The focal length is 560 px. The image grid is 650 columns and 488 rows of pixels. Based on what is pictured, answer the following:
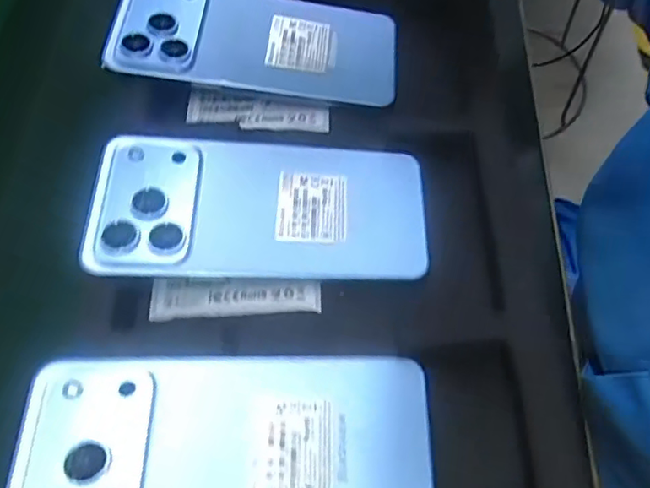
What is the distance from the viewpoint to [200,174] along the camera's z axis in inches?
11.52

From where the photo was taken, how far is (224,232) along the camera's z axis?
0.918 feet

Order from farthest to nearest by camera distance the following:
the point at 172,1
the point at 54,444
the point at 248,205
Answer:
1. the point at 172,1
2. the point at 248,205
3. the point at 54,444

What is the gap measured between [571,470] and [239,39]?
30.8 cm

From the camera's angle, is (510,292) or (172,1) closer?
(510,292)

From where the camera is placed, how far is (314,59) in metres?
0.333

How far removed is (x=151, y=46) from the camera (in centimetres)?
32.4

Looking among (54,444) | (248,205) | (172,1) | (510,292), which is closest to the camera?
(54,444)

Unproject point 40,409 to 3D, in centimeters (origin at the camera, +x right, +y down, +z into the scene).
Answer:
(-11.1, 6.5, 24.0)

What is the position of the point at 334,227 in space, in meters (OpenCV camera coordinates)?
(0.006, -0.009, 0.285)

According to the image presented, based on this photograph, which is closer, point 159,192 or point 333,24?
point 159,192

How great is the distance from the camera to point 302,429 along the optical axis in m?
0.243

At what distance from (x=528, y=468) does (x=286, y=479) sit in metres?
0.106

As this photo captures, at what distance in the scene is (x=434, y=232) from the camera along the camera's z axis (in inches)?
11.19

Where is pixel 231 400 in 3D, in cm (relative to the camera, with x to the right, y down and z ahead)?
(-3.9, 6.6, 24.7)

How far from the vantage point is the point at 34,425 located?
0.238 m

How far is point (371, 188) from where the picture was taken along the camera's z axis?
29.6 cm

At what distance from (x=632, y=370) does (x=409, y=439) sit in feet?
0.351

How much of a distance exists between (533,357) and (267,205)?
14.9cm

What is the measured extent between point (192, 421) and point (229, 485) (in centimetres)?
3.0

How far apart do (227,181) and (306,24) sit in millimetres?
123

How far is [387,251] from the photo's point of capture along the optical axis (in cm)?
27.9
